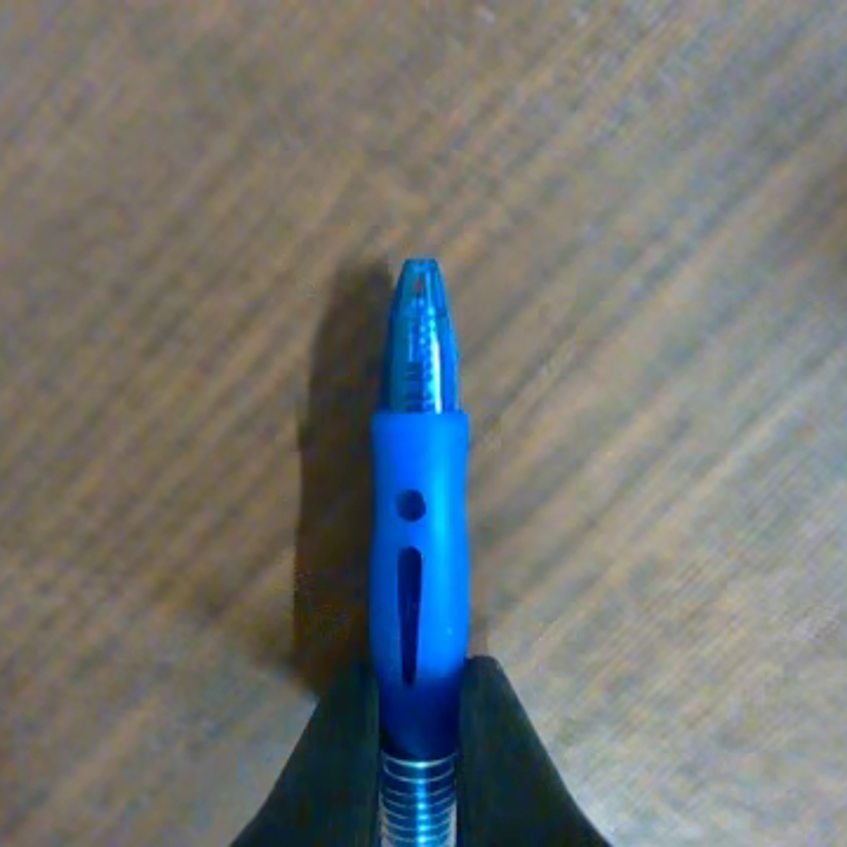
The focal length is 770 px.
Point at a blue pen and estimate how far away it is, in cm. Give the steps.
Location: (417, 561)
Opposite edges: (372, 551), (469, 551)
Apparent size = 469 − 372 = 97 px
Real size ≈ 1.1 cm
Distance = focal length × real size ÷ apparent size = 770 × 1.1 ÷ 97 = 8.7 cm
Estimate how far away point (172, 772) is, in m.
0.101
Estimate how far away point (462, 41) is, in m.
0.088
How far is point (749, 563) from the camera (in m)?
0.099
